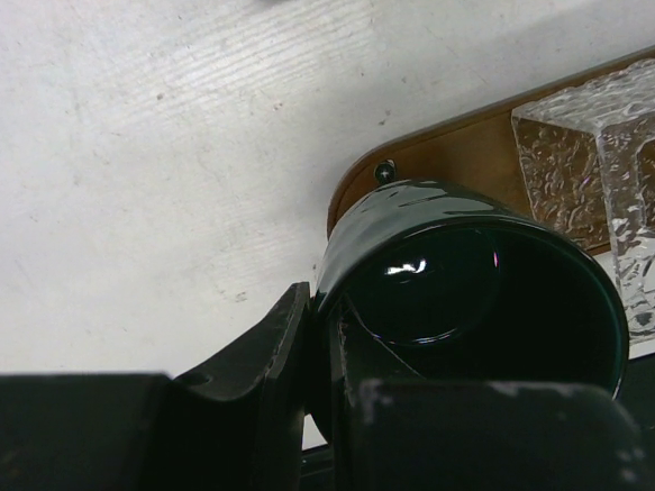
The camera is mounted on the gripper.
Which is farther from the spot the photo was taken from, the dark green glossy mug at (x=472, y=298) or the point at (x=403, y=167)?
The more distant is the point at (x=403, y=167).
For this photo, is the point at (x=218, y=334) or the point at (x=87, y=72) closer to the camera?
Pretty sure it's the point at (x=87, y=72).
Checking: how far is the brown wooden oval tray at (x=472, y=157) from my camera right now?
I'd estimate 9.1 inches.
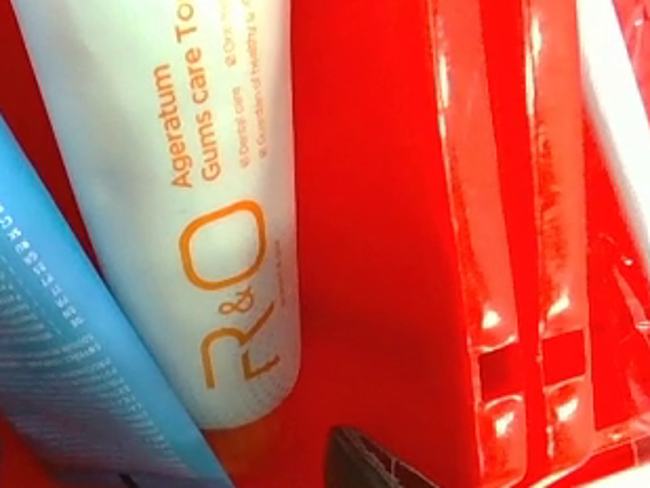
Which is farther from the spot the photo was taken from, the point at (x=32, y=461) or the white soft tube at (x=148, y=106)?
The more distant is the point at (x=32, y=461).
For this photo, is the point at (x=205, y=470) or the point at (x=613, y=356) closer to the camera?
Pretty sure it's the point at (x=205, y=470).
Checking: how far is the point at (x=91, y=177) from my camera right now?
I'd estimate 4.7 inches.
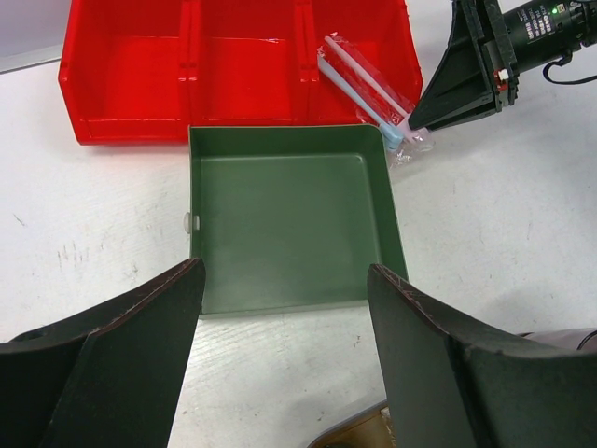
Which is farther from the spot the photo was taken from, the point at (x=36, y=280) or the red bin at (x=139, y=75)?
The more distant is the red bin at (x=139, y=75).
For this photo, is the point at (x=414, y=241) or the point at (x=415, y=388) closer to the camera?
Pretty sure it's the point at (x=415, y=388).
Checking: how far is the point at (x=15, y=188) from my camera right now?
I'd estimate 15.3 inches.
